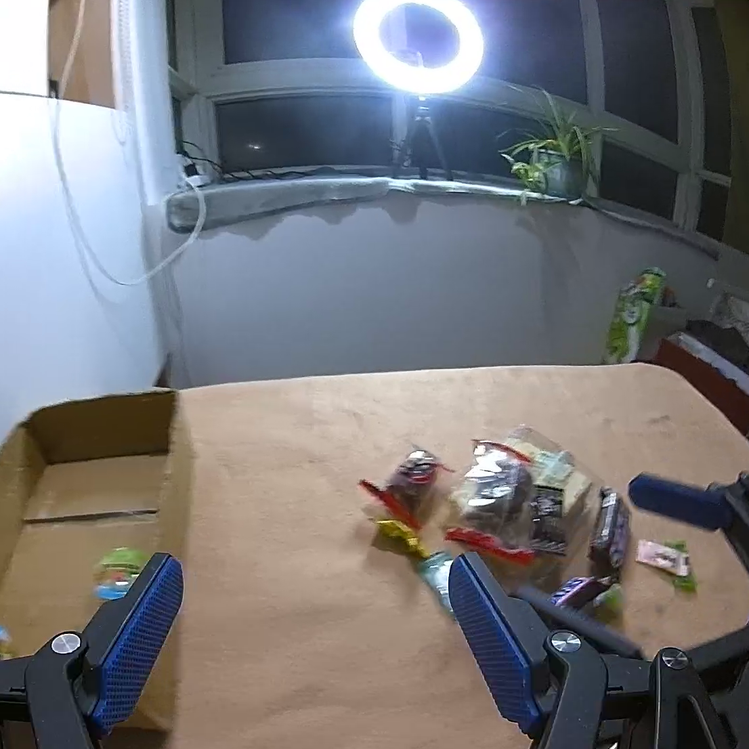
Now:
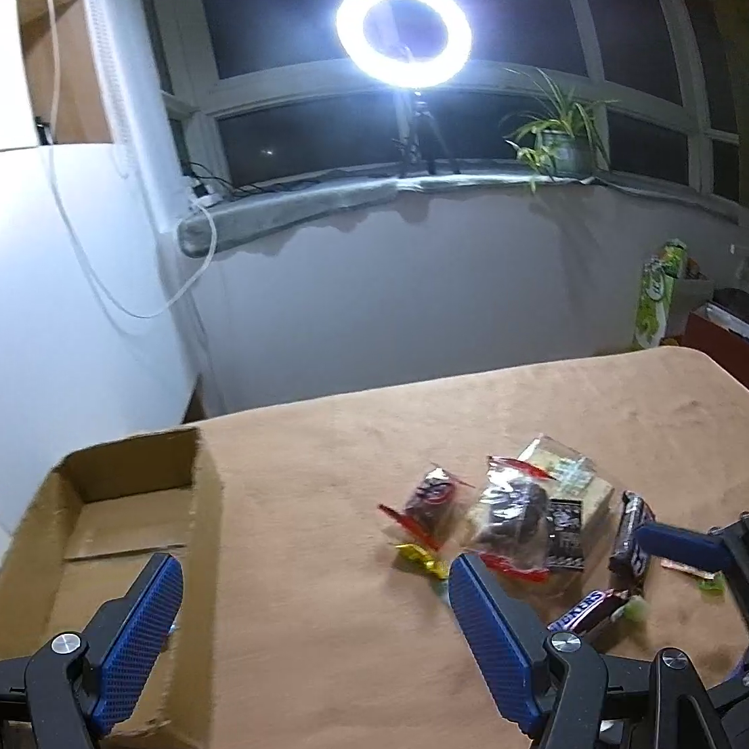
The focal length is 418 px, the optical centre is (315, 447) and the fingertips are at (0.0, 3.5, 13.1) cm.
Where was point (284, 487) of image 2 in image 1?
[259, 460]
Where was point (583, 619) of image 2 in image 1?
[566, 601]
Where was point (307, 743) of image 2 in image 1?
[282, 724]
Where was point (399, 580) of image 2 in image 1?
[379, 557]
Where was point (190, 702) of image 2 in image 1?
[160, 681]
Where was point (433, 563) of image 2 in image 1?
[415, 541]
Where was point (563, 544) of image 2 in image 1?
[547, 528]
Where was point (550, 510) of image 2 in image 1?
[533, 496]
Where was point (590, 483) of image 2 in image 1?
[569, 475]
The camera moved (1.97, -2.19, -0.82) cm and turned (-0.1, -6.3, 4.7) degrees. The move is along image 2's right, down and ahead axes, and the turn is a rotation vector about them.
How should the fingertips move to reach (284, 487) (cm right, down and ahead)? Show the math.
Match in image 1: (259, 460)
Lens distortion: small
With the camera's turn undone = (259, 460) rotated by (0.1, 6.3, -4.7) degrees = (306, 462)
Shift in y = 462 - 487 = -25 px
Pixels from centre = 462 - 447 = 15 px
Depth = (focal length · move down - pixels from centre · move ahead) / shift = (418 · (-2.19) - 15 · (-0.82)) / (-25) = (-915.42 - (-12.3)) / (-25) = -903.12 / (-25) = 36.1 cm
Right of the camera = (x - centre x) · depth / focal length = (284 - 315) · 36.1 / 418 = -2.7 cm
Down from the camera = (y - centre y) · depth / focal length = (487 - 447) · 36.1 / 418 = 3.5 cm
From the fingertips = (right, down, depth) - fingertips = (-2.7, 3.5, 36.1) - (0.0, 3.5, 13.1) = (-2.7, 0.0, 23.0) cm
Between the fingers? no
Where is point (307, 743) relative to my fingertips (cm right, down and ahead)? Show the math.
Match in image 1: (282, 724)
Lens distortion: significant, but it mostly cancels in the depth
With the camera's turn undone = (282, 724) rotated by (0.1, 6.3, -4.7) degrees = (351, 723)
Shift in x = 351 - 307 = 44 px
Pixels from centre = 351 - 315 = 36 px
Depth = (focal length · move right - pixels from centre · move ahead) / shift = (418 · 1.97 - 36 · (-0.82)) / 44 = (823.46 - (-29.52)) / 44 = 852.98 / 44 = 19.4 cm
Right of the camera ≈ -0.5 cm
Down from the camera ≈ 16.9 cm
From the fingertips = (right, down, depth) - fingertips = (-0.5, 16.9, 19.4) - (0.0, 3.5, 13.1) = (-0.5, 13.4, 6.3) cm
Between the fingers? no
